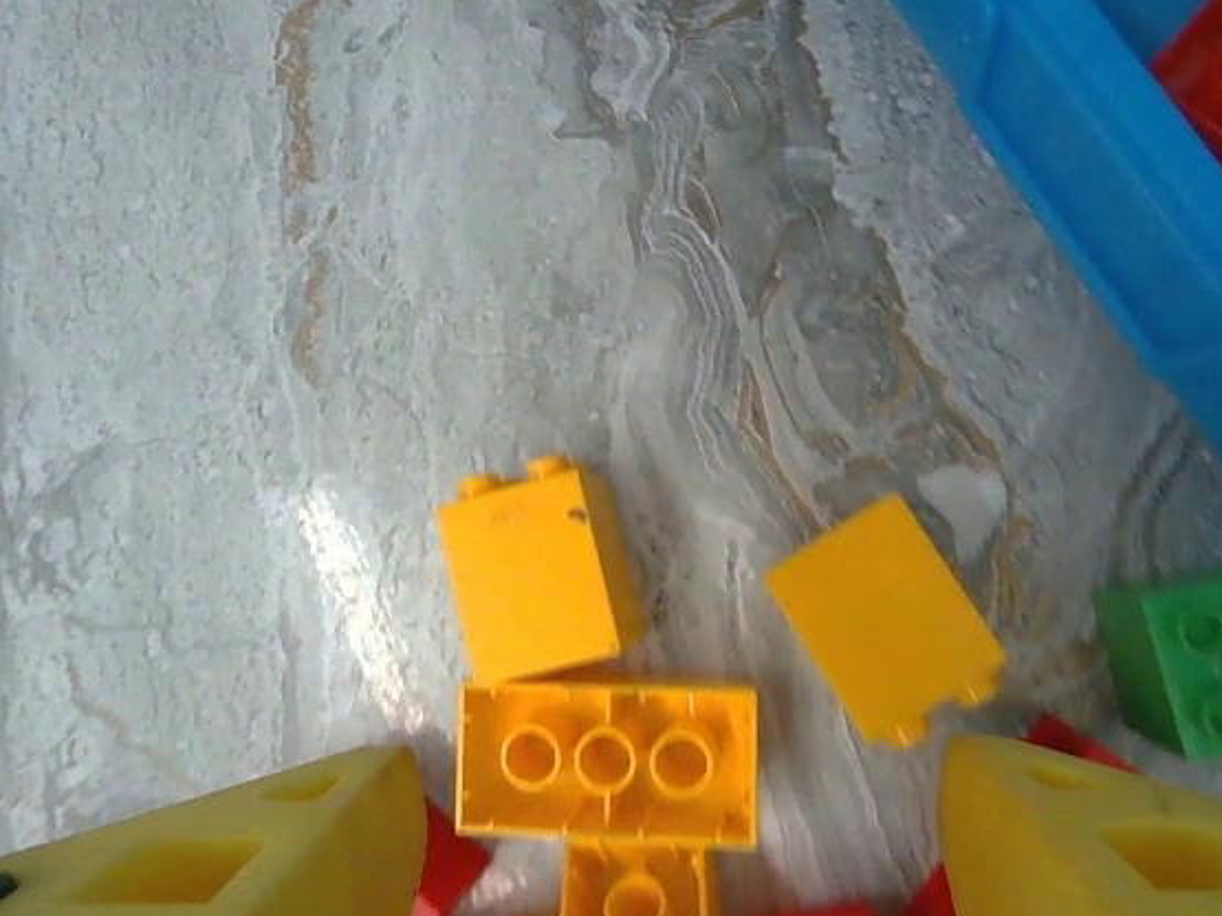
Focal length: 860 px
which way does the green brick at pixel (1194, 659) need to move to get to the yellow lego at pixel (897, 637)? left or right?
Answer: Left.
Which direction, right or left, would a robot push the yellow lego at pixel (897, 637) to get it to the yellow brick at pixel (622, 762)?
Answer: Left.
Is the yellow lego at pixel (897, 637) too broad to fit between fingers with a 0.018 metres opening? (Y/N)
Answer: Y.
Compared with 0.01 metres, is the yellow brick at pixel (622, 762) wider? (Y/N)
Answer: Y.
